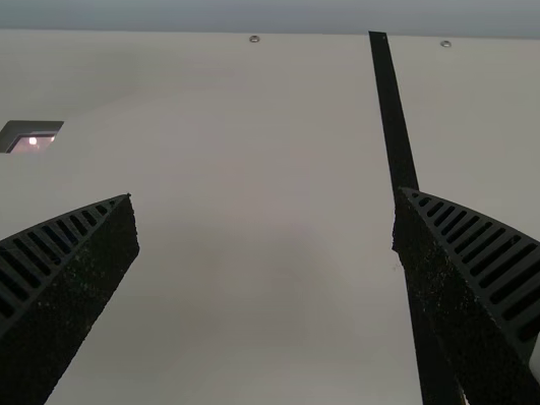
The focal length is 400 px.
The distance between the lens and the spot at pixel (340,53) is 50.8 cm.
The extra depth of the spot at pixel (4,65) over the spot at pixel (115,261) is 40.2 cm.
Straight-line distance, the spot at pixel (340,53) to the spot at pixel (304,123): 14.4 cm.
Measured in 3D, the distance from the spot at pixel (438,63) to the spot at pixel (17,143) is 49.0 cm.
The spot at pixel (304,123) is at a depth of 42.6 cm.
